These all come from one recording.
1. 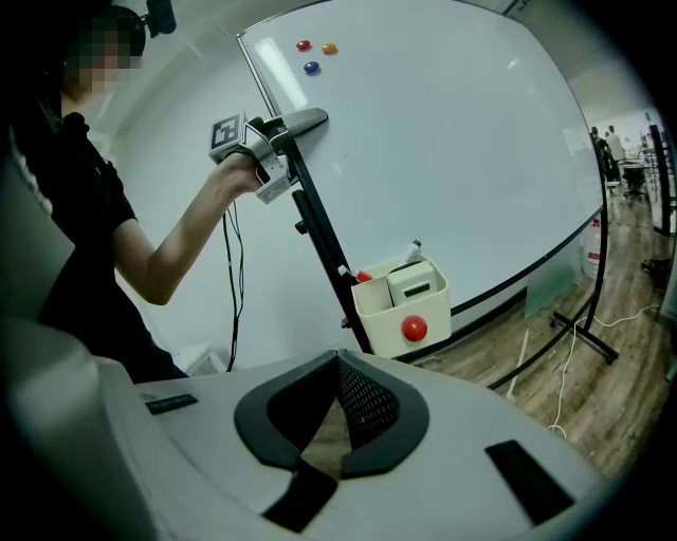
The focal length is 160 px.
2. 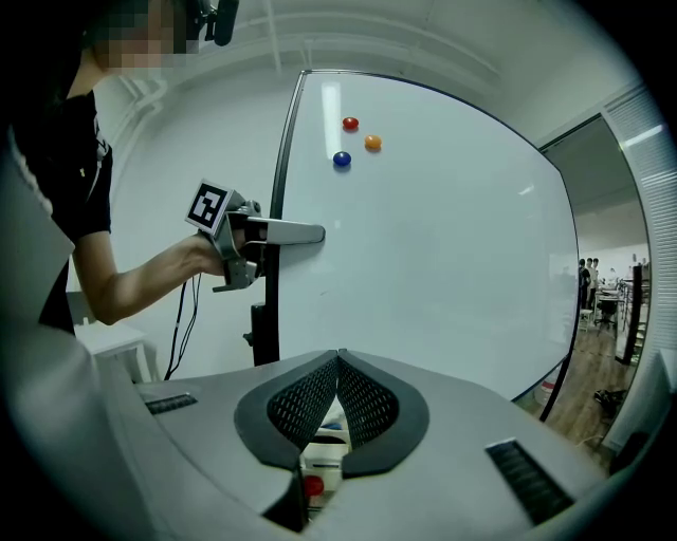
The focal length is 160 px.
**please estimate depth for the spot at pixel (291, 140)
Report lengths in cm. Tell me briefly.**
Roughly 23.3 centimeters.

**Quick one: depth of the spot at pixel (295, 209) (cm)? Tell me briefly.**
The spot at pixel (295, 209) sits about 23.2 centimeters away.

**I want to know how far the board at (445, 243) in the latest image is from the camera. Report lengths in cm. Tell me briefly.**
Approximately 22.7 centimeters.

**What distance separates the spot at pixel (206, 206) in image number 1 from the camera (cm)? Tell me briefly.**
Its depth is about 19.5 centimeters.

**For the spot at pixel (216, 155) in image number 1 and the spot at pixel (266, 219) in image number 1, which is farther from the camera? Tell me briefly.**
The spot at pixel (266, 219) in image number 1 is further away.

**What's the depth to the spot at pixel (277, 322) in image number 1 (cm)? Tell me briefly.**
Approximately 100.3 centimeters.

